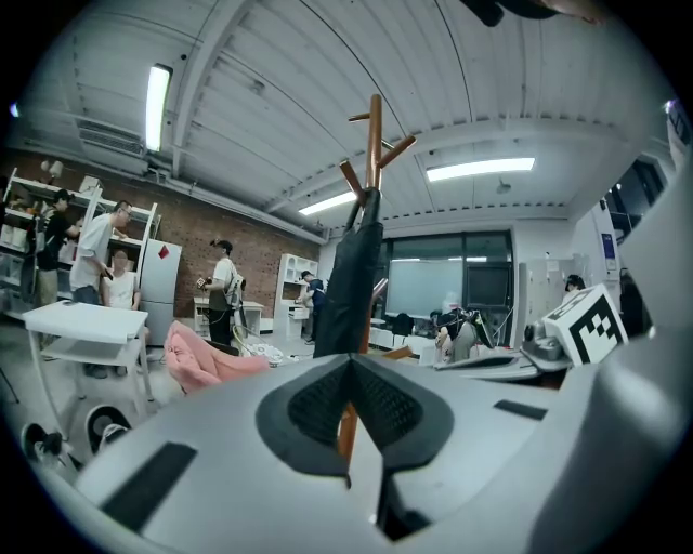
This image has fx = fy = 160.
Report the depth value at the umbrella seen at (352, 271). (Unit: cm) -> Roughly 20.8 cm.
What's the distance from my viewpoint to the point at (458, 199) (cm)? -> It's 216.7 cm away.
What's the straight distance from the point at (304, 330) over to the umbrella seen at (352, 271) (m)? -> My estimate is 3.593 m.
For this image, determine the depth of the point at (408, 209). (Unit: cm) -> It's about 274.6 cm away.
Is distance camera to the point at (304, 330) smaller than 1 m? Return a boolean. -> false
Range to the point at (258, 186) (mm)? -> Maybe 2332 mm.
